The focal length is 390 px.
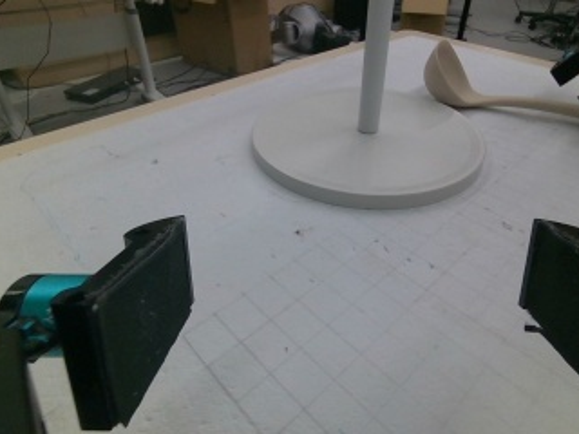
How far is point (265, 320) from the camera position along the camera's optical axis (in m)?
0.21

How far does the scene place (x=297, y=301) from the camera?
0.730 ft

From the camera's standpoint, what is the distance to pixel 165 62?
2468 mm

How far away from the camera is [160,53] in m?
2.49

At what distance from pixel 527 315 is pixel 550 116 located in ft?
0.97

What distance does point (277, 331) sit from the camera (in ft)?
0.68

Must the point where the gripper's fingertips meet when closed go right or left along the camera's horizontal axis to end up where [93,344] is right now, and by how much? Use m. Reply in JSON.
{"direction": "left", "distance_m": 0.048}

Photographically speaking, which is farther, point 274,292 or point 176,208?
point 176,208

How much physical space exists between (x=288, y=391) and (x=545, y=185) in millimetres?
264

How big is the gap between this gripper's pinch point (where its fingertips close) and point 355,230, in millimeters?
158

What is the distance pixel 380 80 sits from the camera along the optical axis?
12.75 inches

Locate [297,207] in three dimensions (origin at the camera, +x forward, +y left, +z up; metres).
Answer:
(0.291, -0.006, 0.007)

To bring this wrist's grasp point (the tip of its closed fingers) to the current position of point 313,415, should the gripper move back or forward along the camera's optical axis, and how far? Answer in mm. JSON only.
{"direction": "forward", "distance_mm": 60}

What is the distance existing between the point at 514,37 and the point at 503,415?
347.8cm

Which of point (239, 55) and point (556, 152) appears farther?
point (239, 55)

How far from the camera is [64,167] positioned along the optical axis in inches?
13.49

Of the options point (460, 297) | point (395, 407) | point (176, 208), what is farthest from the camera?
point (176, 208)

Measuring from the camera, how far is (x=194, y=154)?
1.162 feet

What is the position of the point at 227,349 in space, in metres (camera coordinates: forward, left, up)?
(0.201, 0.031, -0.067)

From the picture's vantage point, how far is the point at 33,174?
0.34 metres

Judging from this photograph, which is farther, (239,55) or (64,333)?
(239,55)

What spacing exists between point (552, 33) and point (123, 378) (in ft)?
12.53

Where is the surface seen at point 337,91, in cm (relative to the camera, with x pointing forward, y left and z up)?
(43.3, -5.4, 13.9)

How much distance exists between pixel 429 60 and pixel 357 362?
13.00 inches

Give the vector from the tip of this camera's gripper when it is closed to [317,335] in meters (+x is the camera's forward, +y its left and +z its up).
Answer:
(0.092, 0.003, -0.054)

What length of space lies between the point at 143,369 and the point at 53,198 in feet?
0.92

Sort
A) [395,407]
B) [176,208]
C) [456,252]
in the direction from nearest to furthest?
[395,407], [456,252], [176,208]
